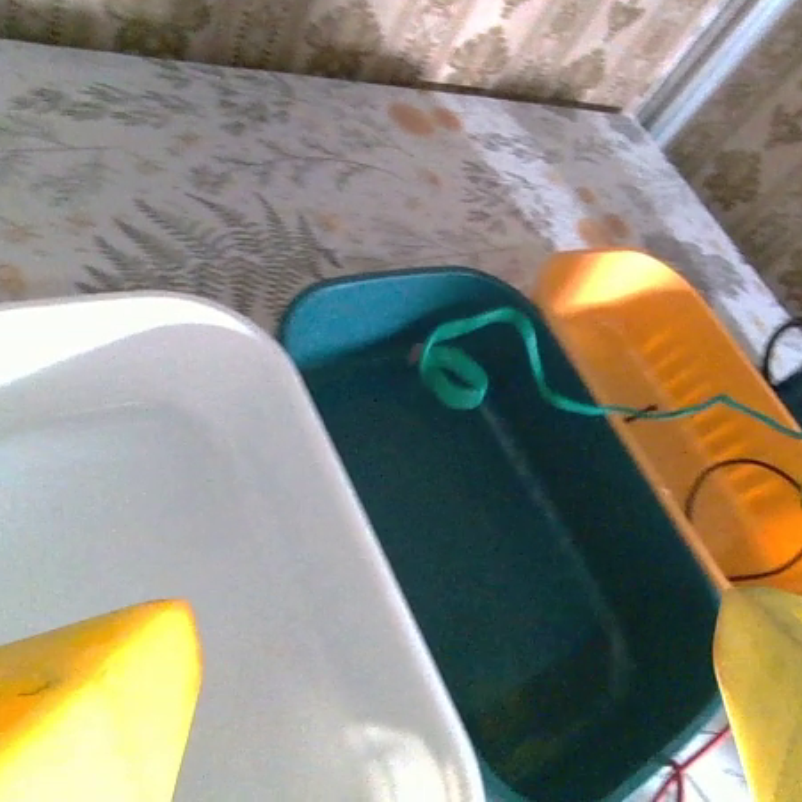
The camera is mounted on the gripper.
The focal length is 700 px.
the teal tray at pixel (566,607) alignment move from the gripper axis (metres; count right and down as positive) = (0.061, 0.192)
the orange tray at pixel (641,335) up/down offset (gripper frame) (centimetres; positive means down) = 12.3
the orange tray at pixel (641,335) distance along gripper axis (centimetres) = 40.2
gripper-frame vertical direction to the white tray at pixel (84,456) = down
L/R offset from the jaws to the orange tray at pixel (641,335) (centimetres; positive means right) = 14.2
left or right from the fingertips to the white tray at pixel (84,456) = left
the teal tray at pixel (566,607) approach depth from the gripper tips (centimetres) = 20.1
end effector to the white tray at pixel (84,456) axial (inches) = 6.8
